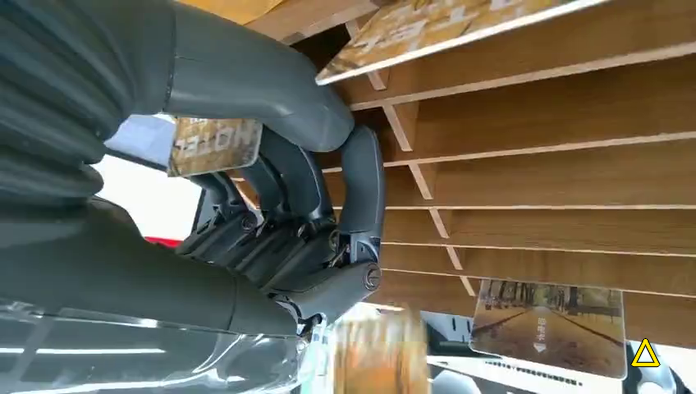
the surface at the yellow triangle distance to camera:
141 cm.
